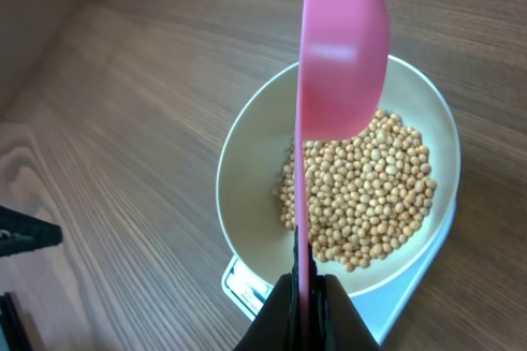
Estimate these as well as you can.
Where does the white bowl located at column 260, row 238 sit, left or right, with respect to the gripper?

Left

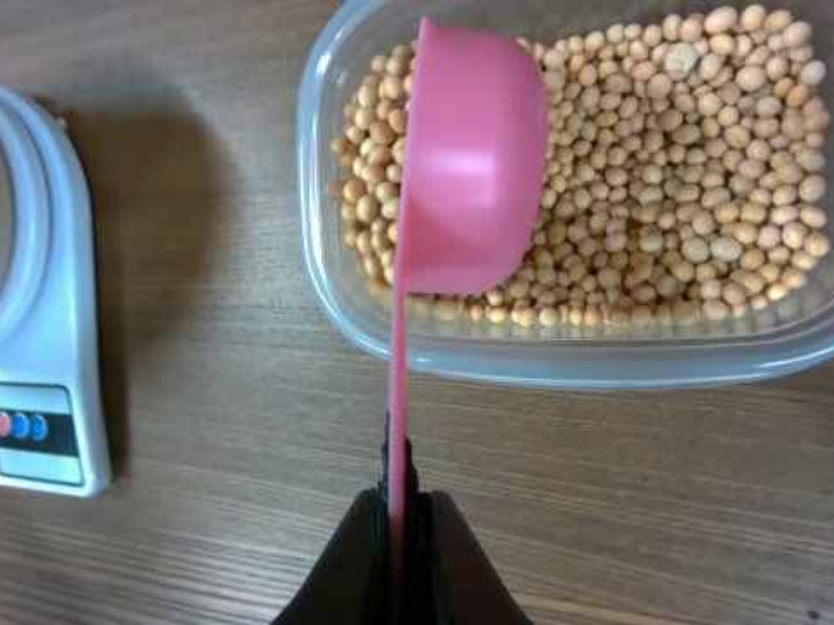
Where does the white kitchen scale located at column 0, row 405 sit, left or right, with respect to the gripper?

Left

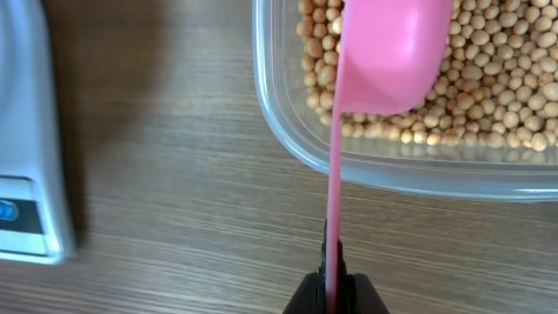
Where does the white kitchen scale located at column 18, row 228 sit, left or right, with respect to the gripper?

Left

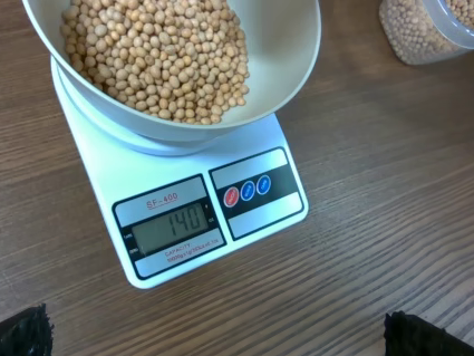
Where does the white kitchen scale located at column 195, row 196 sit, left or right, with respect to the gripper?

Left

